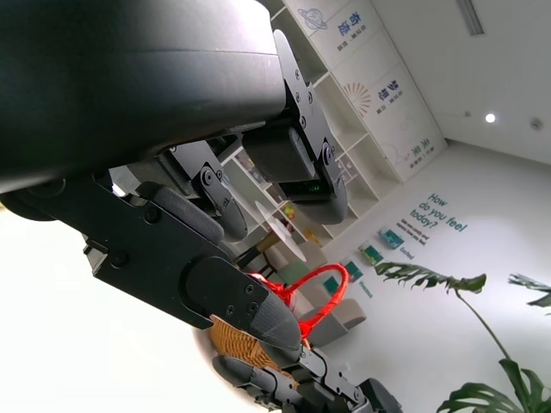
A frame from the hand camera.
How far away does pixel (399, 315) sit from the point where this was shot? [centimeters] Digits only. 283
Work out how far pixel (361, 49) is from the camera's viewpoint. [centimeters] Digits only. 326
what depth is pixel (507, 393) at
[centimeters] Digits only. 203
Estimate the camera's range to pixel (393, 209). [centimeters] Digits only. 372
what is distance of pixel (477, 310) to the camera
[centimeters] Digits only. 246
